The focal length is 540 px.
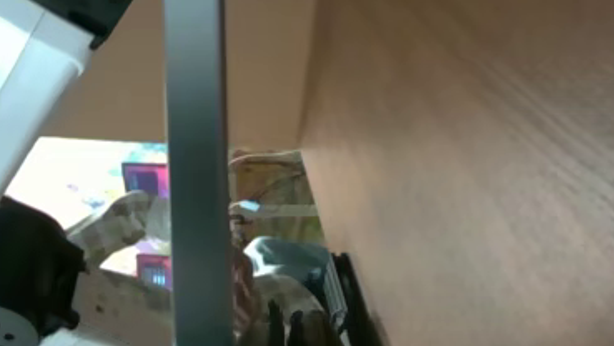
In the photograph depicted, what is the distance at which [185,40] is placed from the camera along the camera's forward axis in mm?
65

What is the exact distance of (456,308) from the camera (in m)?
0.41

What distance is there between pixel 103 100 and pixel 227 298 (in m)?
0.88

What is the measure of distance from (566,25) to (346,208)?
429mm

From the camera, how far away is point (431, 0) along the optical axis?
1.449 feet

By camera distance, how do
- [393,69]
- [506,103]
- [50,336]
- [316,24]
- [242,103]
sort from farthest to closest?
1. [242,103]
2. [316,24]
3. [393,69]
4. [50,336]
5. [506,103]

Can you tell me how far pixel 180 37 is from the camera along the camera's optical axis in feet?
0.21

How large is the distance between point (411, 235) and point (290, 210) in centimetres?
213.4

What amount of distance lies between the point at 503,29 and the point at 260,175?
236.6cm

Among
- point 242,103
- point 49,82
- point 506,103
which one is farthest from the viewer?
point 242,103

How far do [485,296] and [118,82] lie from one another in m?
0.69

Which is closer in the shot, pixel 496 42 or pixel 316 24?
pixel 496 42

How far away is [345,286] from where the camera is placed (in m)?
0.64

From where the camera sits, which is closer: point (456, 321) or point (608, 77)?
point (608, 77)

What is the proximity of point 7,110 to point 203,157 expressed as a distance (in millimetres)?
239

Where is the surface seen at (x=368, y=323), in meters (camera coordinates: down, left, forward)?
(0.164, -0.066, 0.604)

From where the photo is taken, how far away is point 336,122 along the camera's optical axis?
731mm

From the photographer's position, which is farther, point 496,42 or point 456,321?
point 456,321

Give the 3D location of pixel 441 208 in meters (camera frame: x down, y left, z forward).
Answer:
(0.027, -0.105, 0.429)

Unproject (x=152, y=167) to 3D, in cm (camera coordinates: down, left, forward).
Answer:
(-3.2, 81.5, 281.5)

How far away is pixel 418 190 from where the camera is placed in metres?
0.47

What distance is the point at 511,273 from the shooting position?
0.34 metres

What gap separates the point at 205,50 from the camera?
6.4 cm
